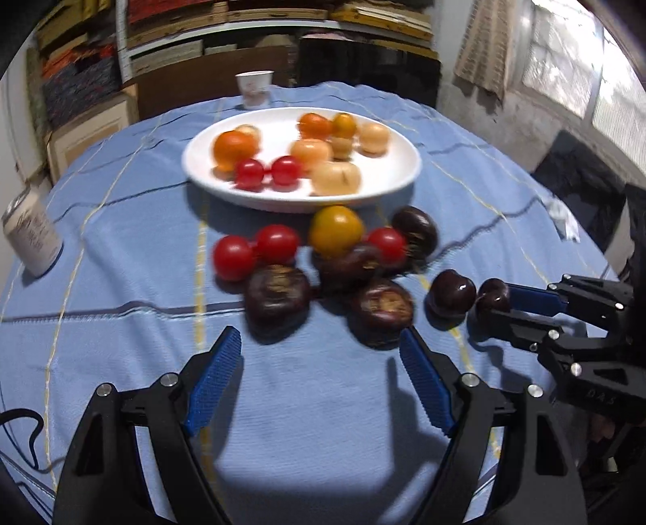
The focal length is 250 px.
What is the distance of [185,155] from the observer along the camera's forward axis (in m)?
0.207

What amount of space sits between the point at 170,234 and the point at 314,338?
15.4 cm

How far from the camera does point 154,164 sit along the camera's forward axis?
0.277 m

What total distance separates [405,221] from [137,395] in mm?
181

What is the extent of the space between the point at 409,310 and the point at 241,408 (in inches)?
4.19

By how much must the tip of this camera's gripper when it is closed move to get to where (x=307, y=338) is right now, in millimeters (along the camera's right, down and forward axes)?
(-7, 7, 10)

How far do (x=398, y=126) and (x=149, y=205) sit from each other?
15.69 inches

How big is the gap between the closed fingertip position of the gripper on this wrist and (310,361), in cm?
1.9

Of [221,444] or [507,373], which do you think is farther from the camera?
[507,373]

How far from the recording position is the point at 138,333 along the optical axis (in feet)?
0.420

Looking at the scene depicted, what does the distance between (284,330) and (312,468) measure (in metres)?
0.082

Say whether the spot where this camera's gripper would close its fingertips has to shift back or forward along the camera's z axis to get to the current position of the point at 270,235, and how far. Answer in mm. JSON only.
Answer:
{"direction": "forward", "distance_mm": 27}

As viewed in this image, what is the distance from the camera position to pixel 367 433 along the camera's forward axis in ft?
0.344

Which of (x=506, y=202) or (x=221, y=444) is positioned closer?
(x=221, y=444)

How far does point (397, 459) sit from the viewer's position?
0.309ft

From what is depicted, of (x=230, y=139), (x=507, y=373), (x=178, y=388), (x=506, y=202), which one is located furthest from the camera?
(x=506, y=202)

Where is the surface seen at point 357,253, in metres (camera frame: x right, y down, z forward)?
(0.021, -0.007, 0.134)

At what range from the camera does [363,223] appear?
0.685 feet

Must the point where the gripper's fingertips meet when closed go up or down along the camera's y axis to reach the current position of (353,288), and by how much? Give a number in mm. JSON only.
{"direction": "up", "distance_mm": 22}

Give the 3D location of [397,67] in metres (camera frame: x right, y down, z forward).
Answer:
(0.479, -1.228, 1.108)

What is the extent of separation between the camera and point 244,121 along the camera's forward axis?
0.292m

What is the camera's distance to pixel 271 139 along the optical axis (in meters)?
0.296

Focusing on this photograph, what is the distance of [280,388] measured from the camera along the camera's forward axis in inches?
4.71

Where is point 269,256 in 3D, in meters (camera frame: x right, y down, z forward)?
(-0.031, -0.006, 0.155)

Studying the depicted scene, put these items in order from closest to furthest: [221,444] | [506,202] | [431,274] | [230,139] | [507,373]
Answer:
[221,444] < [507,373] < [431,274] < [230,139] < [506,202]

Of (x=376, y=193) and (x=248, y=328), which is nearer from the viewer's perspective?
(x=248, y=328)

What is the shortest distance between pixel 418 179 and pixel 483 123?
153.5 centimetres
